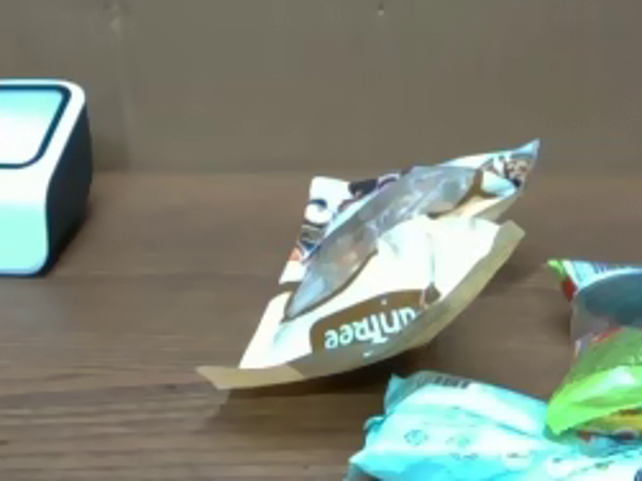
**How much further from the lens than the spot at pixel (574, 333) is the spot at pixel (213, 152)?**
8.3in.

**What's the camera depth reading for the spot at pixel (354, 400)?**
15.7in.

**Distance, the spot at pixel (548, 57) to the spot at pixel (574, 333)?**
9.9in.

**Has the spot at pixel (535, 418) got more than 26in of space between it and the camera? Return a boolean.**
False

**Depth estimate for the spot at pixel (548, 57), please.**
24.0in.

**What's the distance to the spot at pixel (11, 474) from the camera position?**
13.8in.

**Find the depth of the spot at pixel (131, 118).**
24.9in.

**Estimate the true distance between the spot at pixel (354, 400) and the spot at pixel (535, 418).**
3.7in.

